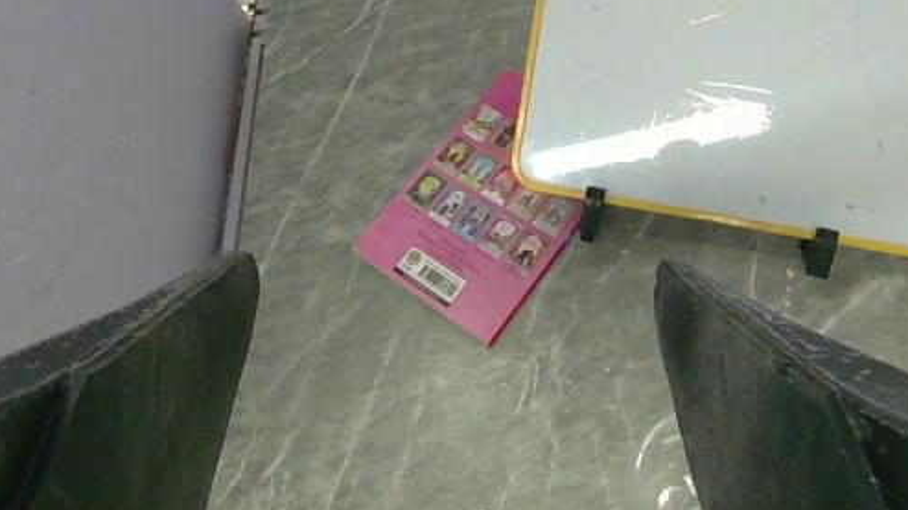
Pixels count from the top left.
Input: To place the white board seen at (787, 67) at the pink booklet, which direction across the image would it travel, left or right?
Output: left
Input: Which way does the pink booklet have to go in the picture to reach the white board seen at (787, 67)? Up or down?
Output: up
